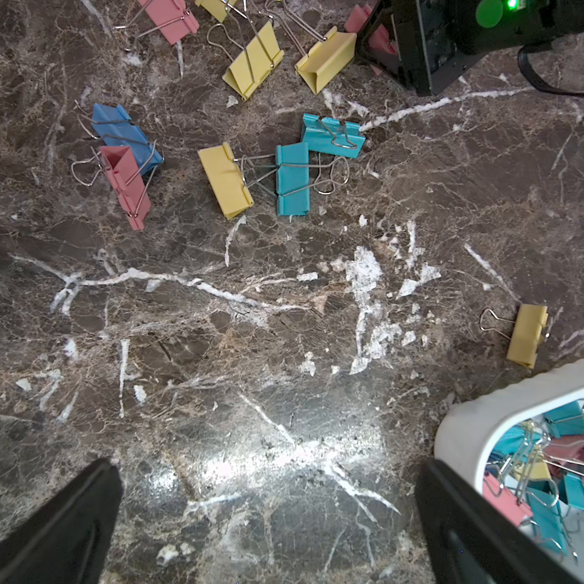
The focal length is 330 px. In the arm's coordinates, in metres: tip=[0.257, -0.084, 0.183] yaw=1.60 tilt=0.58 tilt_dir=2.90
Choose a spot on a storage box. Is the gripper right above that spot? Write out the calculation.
Storage box: at (464, 429)
Going straight down, the gripper lands at: (231, 378)
Gap right in the picture ≈ 0.177 m
Gap up in the picture ≈ -0.038 m
Picture right, in the arm's axes = (cos(yaw), sin(yaw)) = (cos(1.60), sin(1.60)) = (-0.029, 1.000)
Picture up, in the arm's axes = (-sin(yaw), cos(yaw)) = (-1.000, -0.029)
Move = gap right × picture right + gap up × picture up = 0.177 × (-0.029, 1.000) + (-0.038) × (-1.000, -0.029) = (0.033, 0.178) m
New position = tip + move = (0.257, -0.084) + (0.033, 0.178) = (0.290, 0.094) m
Length of the move = √(0.033² + 0.178²) = 0.181 m
Lined up (within 0.02 m)? 0.181 ≥ 0.02, so no
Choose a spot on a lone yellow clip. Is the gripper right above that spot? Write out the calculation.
Lone yellow clip: at (526, 337)
Going straight down, the gripper lands at: (231, 378)
Gap right in the picture ≈ 0.261 m
Gap up in the picture ≈ 0.027 m
Picture right, in the arm's axes = (cos(yaw), sin(yaw)) = (cos(1.60), sin(1.60)) = (-0.029, 1.000)
Picture up, in the arm's axes = (-sin(yaw), cos(yaw)) = (-1.000, -0.029)
Move = gap right × picture right + gap up × picture up = 0.261 × (-0.029, 1.000) + 0.027 × (-1.000, -0.029) = (-0.035, 0.260) m
New position = tip + move = (0.257, -0.084) + (-0.035, 0.260) = (0.222, 0.176) m
Length of the move = √((-0.035)² + 0.260²) = 0.262 m
Lined up (within 0.02 m)? 0.262 ≥ 0.02, so no
